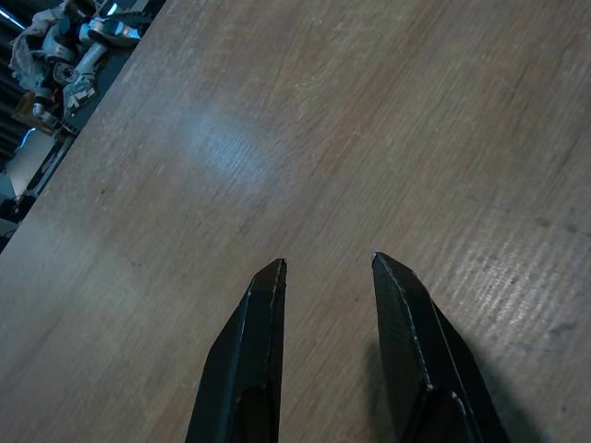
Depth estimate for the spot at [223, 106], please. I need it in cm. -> Roughly 30.3 centimeters.
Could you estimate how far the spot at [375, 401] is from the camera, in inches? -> The depth is 5.9 inches.
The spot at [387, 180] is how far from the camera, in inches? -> The camera is 7.6 inches from the spot at [387, 180].
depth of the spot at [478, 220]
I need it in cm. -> About 15.8 centimeters from the camera.
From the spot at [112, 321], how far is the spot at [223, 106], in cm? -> Close to 18.3 centimeters.
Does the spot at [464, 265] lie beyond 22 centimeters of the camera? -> No
